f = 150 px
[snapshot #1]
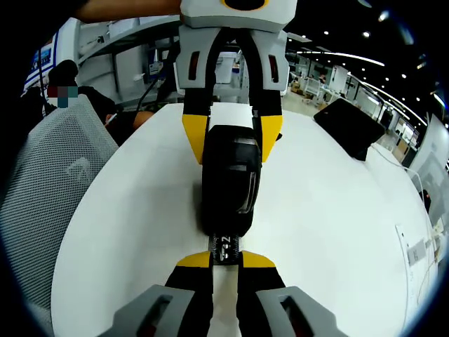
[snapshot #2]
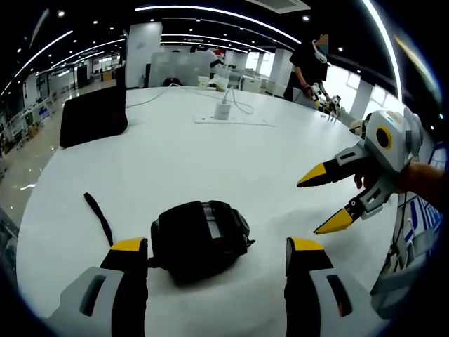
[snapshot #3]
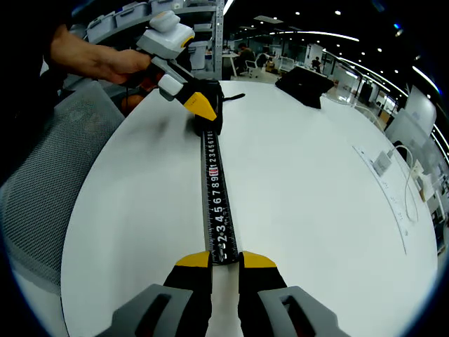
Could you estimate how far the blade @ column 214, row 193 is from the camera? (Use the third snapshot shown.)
6.0 inches, roughly.
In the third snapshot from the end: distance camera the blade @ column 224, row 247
Maybe 4.8 inches.
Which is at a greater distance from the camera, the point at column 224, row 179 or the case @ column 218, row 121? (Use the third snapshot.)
The case @ column 218, row 121 is deeper.
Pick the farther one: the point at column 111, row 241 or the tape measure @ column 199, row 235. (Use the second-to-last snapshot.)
The point at column 111, row 241 is further away.
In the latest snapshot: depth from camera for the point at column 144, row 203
Its depth is about 6.3 inches.
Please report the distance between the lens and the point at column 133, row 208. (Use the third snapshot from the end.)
It's about 6.2 inches away.
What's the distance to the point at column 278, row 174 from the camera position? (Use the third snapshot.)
That's 7.8 inches.
